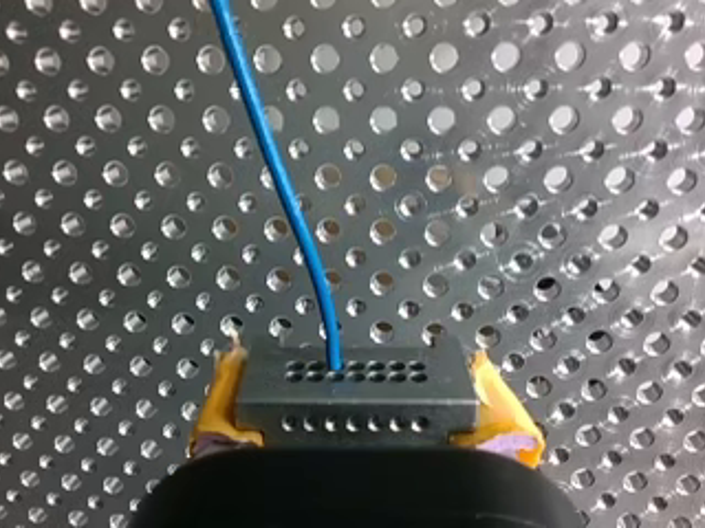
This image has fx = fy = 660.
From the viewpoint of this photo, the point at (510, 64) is 22.1 centimetres away.
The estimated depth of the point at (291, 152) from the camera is 24.0 centimetres.
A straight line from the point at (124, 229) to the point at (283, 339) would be 7.5 centimetres long.
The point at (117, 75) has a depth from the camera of 23.8 centimetres.
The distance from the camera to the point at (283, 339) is 26.3 centimetres.
